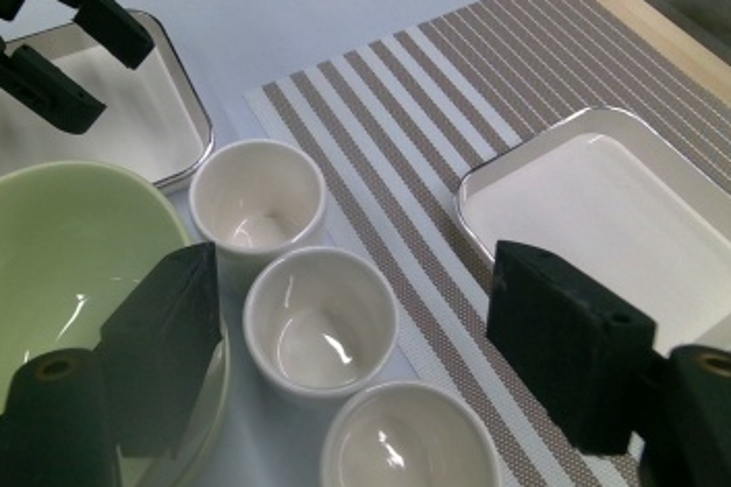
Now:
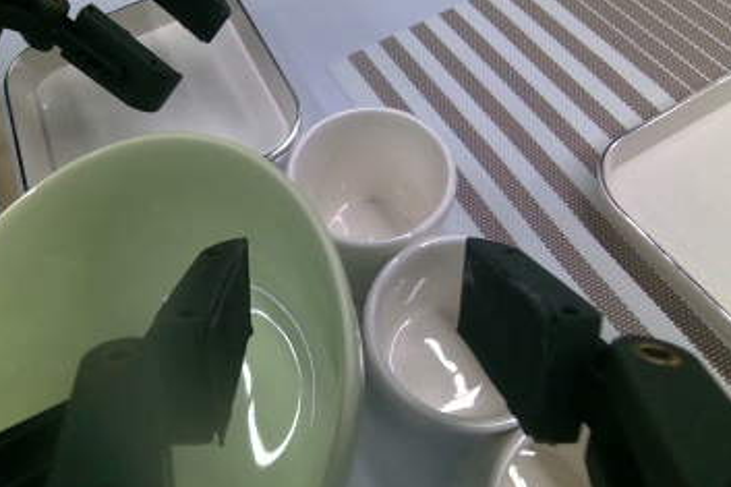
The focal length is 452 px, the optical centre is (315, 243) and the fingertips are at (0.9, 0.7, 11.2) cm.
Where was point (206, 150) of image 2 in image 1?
[113, 177]
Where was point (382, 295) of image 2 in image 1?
[260, 296]
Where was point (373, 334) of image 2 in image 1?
[251, 331]
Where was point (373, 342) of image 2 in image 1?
[251, 339]
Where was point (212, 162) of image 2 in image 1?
[115, 184]
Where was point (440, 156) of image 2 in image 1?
[315, 182]
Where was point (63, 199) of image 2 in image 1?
out of view
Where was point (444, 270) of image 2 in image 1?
[318, 275]
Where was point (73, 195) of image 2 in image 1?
out of view
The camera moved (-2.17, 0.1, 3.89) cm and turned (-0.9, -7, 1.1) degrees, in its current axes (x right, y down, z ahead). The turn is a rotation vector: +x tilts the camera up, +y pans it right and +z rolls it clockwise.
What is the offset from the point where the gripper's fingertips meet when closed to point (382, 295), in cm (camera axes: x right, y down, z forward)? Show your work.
Match in image 1: (260, 296)
Lens distortion: small
Without the rotation = (260, 296) rotated by (0.9, 7, -1.1) degrees = (316, 289)
Disparity in x = 316 - 382 = -66 px
Pixels from centre = 316 - 315 = 1 px
Depth = (focal length × move right - pixels from centre × move ahead) / disparity = (452 × (-2.17) - 1 × 3.89) / (-66) = (-980.84 - 3.89) / (-66) = -984.73 / (-66) = 14.9 cm
Right of the camera = (x - centre x) × depth / focal length = (382 - 315) × 14.9 / 452 = 2.2 cm
Down from the camera = (y - centre y) × depth / focal length = (295 - 243) × 14.9 / 452 = 1.7 cm
From the fingertips = (right, down, depth) - fingertips = (2.2, 1.7, 14.9) - (0.9, 0.7, 11.2) = (1.3, 1.0, 3.7) cm
Between the fingers? no
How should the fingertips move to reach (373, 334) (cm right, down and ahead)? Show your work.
Match in image 1: (251, 331)
Lens distortion: small
Without the rotation = (251, 331) rotated by (0.9, 7, -1.1) degrees = (308, 324)
Disparity in x = 308 - 373 = -65 px
Pixels from centre = 308 - 315 = -7 px
Depth = (focal length × move right - pixels from centre × move ahead) / disparity = (452 × (-2.17) - (-7) × 3.89) / (-65) = (-980.84 - (-27.23)) / (-65) = -953.61 / (-65) = 14.7 cm
Right of the camera = (x - centre x) × depth / focal length = (373 - 315) × 14.7 / 452 = 1.9 cm
Down from the camera = (y - centre y) × depth / focal length = (334 - 243) × 14.7 / 452 = 3.0 cm
From the fingertips = (right, down, depth) - fingertips = (1.9, 3.0, 14.7) - (0.9, 0.7, 11.2) = (1.0, 2.3, 3.5) cm
Between the fingers? no
